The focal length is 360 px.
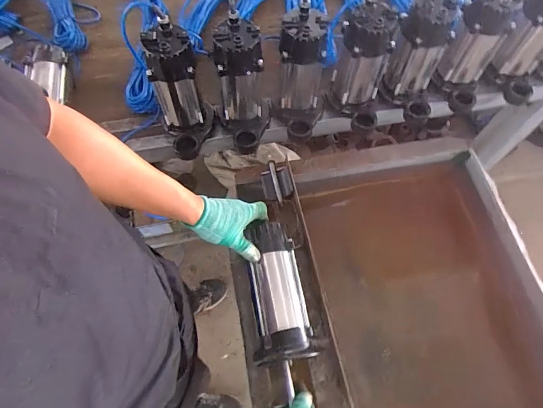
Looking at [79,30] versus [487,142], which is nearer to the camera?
[79,30]

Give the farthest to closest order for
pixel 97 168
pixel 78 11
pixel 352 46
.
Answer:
pixel 78 11 → pixel 352 46 → pixel 97 168

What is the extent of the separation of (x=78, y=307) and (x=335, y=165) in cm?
62.7

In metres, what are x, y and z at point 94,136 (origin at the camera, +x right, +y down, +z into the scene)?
(-0.227, -0.087, 0.463)

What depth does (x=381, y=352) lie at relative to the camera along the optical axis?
0.814 metres

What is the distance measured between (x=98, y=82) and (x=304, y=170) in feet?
1.827

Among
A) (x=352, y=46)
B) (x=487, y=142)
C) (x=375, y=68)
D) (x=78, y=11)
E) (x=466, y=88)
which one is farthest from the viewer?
(x=487, y=142)

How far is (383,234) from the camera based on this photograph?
3.060 feet

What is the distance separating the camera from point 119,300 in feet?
1.168

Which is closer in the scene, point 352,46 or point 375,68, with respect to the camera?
point 352,46

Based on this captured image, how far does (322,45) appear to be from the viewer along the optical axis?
671mm

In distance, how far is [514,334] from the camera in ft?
2.561

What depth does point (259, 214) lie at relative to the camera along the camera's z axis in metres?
0.636

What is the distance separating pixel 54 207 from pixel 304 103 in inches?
25.73

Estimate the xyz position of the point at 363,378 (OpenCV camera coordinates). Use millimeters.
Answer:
(199, 378, 791)

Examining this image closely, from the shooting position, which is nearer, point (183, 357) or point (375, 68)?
point (183, 357)

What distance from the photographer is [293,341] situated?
496 millimetres

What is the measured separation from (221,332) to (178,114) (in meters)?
0.902

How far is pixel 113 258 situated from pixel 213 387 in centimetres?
110.2

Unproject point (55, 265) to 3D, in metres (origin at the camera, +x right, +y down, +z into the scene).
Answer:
(-0.164, 0.047, 0.275)

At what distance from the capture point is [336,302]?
0.853 metres

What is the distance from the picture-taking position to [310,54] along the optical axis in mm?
682

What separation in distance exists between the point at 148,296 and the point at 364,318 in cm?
56.9
